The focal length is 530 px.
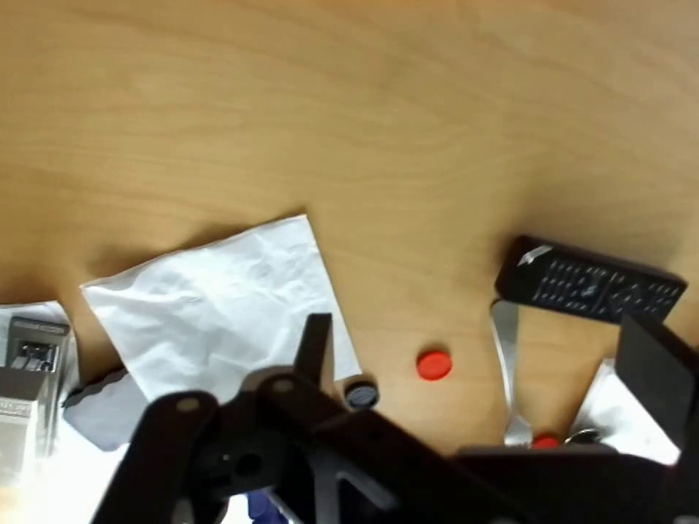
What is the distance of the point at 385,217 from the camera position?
394mm

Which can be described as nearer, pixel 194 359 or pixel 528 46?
pixel 528 46

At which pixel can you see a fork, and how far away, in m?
(509, 370), 0.478 m

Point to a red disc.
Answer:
[435,365]

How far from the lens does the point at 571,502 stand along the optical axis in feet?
0.270

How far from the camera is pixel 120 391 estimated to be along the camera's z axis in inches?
16.15

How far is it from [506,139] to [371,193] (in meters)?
0.103

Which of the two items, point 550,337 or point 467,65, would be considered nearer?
point 467,65

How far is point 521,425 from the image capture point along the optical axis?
512mm

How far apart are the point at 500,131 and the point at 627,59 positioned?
0.317 feet

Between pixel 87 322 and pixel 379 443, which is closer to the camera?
pixel 379 443

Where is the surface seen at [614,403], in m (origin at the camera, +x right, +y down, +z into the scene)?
(0.266, 0.142, 0.522)

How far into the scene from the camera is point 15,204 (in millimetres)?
356

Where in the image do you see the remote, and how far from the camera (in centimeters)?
[590, 280], 41.7 centimeters

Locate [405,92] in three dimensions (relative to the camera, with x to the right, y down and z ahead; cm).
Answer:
(3.7, -11.2, 35.0)

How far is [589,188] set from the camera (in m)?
0.403

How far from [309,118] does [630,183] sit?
25.3cm

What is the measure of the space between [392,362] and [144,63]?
0.970 ft

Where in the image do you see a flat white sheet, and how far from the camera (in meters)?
(213, 298), 0.406 meters

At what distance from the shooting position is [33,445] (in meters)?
0.399

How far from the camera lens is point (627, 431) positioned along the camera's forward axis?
54.6 cm
